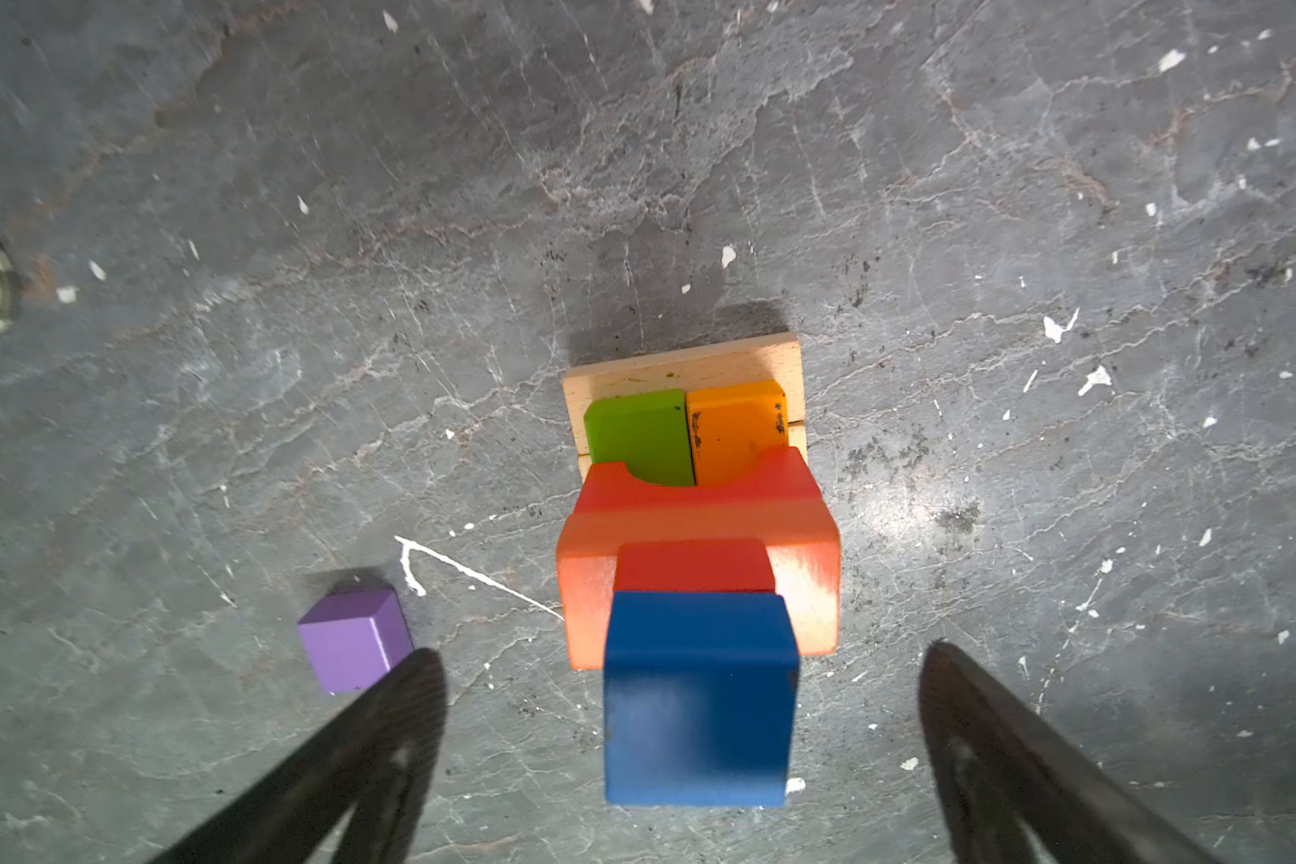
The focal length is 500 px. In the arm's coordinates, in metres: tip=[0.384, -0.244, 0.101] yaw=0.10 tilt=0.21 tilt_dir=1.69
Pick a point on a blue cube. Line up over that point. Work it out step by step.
Blue cube: at (698, 700)
Spot straight below the gripper: (679, 684)
Error right in the image ≈ 0.003 m
Error up in the image ≈ 0.012 m (measured parallel to the ground, though from here the point appears below the landing spot)
Image right, in the arm's axes = (cos(yaw), sin(yaw)) = (cos(0.10), sin(0.10)) = (0.995, 0.100)
Image up, in the arm's axes = (-sin(yaw), cos(yaw)) = (-0.100, 0.995)
Move = error right * image right + error up * image up = 0.003 * (0.995, 0.100) + 0.012 * (-0.100, 0.995) = (0.002, 0.012) m
Target = tip + move = (0.384, -0.244) + (0.002, 0.012) = (0.386, -0.232) m
Length of the move = sqrt(0.002^2 + 0.012^2) = 0.012 m
Already lined up (within 0.02 m)? 0.012 < 0.02, so yes
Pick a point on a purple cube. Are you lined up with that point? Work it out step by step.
Purple cube: at (356, 641)
Spot straight below the gripper: (679, 684)
Error right in the image ≈ -0.118 m
Error up in the image ≈ -0.053 m (measured parallel to the ground, though from here the point appears above the landing spot)
Image right, in the arm's axes = (cos(yaw), sin(yaw)) = (cos(0.10), sin(0.10)) = (0.995, 0.100)
Image up, in the arm's axes = (-sin(yaw), cos(yaw)) = (-0.100, 0.995)
Move = error right * image right + error up * image up = -0.118 * (0.995, 0.100) + (-0.053) * (-0.100, 0.995) = (-0.112, -0.065) m
Target = tip + move = (0.384, -0.244) + (-0.112, -0.065) = (0.272, -0.309) m
Length of the move = sqrt((-0.112)^2 + (-0.065)^2) = 0.129 m
Lined up (within 0.02 m)? 0.129 >= 0.02, so no
